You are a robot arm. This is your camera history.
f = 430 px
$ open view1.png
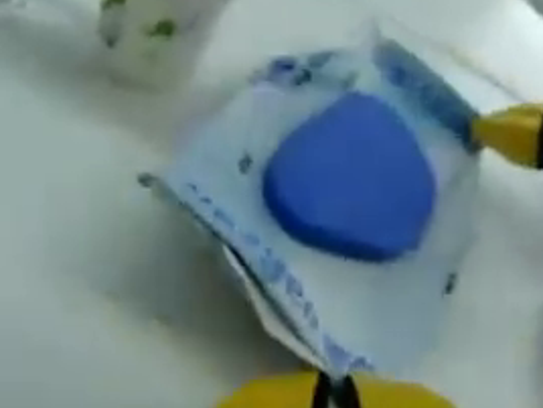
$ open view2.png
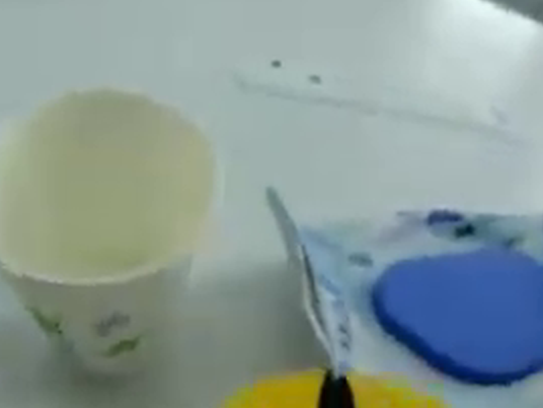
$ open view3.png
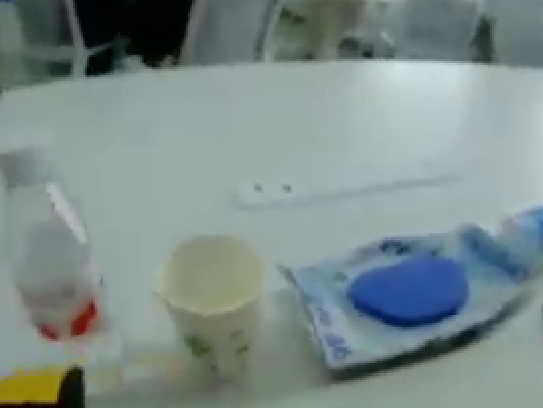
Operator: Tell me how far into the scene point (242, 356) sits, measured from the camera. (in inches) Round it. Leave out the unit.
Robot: 10
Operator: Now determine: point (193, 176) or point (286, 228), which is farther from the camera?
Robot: point (193, 176)
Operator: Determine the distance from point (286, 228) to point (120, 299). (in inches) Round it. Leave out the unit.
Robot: 7
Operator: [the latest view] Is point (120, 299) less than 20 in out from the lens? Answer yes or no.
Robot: yes
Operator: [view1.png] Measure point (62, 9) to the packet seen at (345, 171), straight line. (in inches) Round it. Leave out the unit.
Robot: 6
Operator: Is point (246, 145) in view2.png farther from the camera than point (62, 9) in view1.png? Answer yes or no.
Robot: yes
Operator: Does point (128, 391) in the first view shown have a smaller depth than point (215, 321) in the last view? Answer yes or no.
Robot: yes
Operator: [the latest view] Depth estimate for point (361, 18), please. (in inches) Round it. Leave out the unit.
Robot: 118
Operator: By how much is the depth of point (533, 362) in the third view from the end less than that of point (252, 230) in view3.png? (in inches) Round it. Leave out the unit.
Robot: 9
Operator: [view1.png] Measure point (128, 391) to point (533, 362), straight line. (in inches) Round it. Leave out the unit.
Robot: 7
